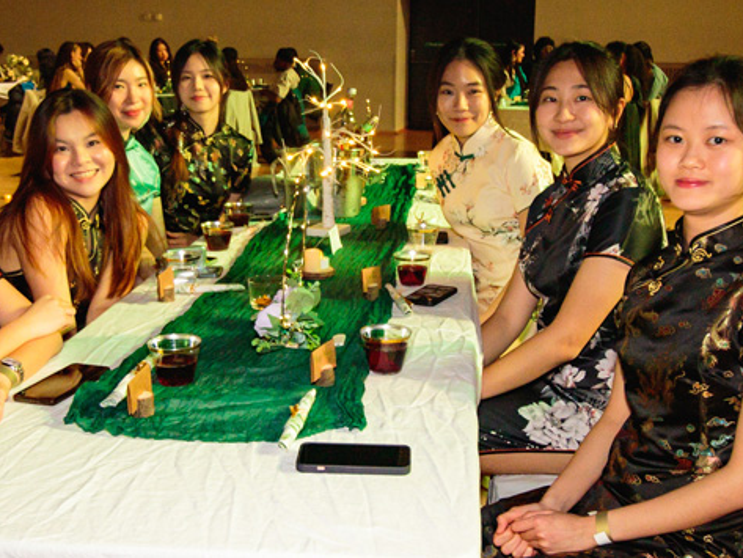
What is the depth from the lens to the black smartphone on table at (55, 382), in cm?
171.9
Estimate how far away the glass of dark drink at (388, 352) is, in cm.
176.6
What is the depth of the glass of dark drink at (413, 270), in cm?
245.5
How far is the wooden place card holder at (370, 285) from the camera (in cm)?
230.1
